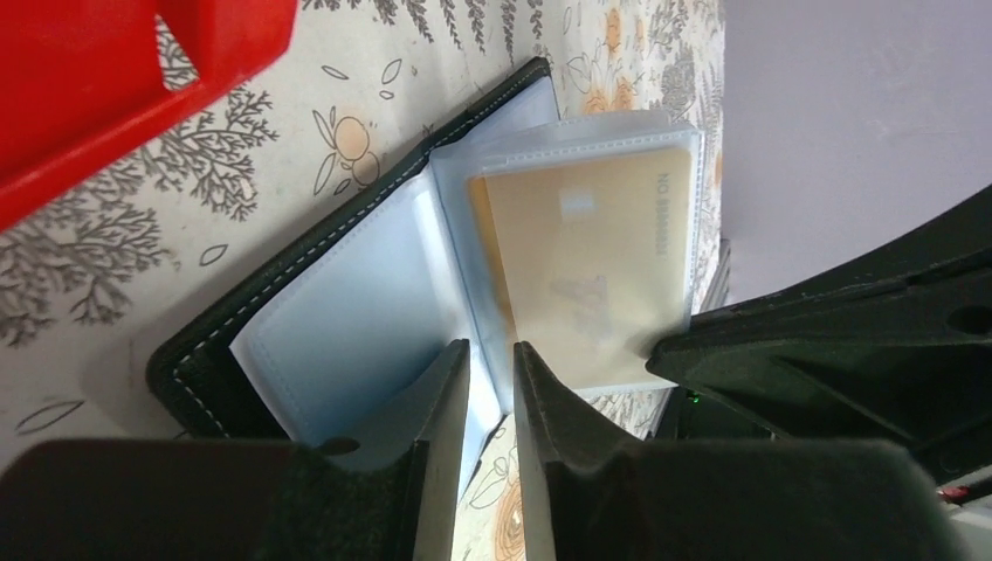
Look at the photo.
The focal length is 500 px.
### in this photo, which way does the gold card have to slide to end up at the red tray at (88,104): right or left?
left

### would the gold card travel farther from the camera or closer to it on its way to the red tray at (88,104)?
closer

